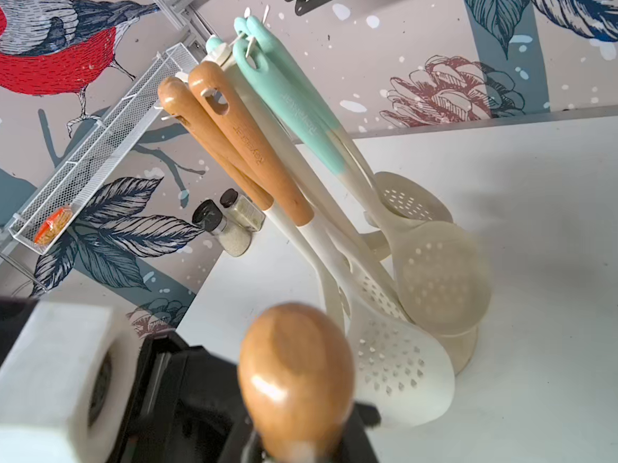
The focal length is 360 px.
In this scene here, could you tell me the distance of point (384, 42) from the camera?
2.110ft

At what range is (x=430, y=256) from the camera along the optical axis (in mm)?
362

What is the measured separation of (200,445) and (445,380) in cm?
26.1

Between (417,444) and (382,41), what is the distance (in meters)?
0.591

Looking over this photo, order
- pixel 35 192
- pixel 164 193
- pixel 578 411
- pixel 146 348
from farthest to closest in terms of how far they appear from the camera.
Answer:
pixel 164 193, pixel 35 192, pixel 578 411, pixel 146 348

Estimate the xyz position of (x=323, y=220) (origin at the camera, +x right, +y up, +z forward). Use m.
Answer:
(0.011, 0.009, 0.282)

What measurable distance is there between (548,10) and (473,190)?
246 millimetres

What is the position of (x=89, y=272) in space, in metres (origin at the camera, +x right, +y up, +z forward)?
(-0.456, -0.079, 0.723)

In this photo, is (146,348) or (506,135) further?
(506,135)

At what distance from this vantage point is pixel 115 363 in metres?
0.098

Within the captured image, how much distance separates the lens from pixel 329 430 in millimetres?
71

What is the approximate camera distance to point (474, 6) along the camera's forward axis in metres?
0.527

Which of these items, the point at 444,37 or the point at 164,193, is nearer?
the point at 444,37

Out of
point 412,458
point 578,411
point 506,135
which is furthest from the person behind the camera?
point 506,135

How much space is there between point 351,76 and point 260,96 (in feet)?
1.885

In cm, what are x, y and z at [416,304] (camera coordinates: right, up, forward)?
(10.1, -6.4, 34.9)

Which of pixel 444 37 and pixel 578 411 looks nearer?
pixel 578 411

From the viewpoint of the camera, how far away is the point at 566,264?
43.6cm

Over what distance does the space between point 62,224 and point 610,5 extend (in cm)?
84.6

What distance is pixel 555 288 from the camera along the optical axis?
42.9cm

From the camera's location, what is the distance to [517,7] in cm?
50.4

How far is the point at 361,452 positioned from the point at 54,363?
0.230 feet

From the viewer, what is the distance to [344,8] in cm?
62.4
